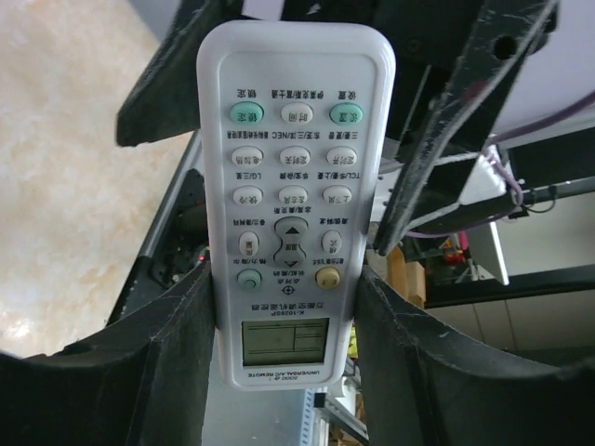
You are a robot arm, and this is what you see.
Operator: Estimate the distance that separates the spot at <228, 363> and the spot at <412, 250>. (in centimeters) Round it.
Robot: roughly 402 cm
Operator: Estimate the distance that separates the spot at <286, 41> and the spot at <466, 22>. (in centimeters) Round it.
Robot: roughly 10 cm
Operator: Estimate the distance that separates the spot at <524, 311> and the spot at <306, 280>. (in centimeters) Round it.
Robot: roughly 382 cm
Operator: For this photo, is the spot at <228, 363> or the spot at <286, 41> closer to the camera?
Robot: the spot at <286, 41>
Operator: Please report the distance between the lens and the spot at <412, 250>. (in centimeters) Round it.
Robot: roughly 399 cm
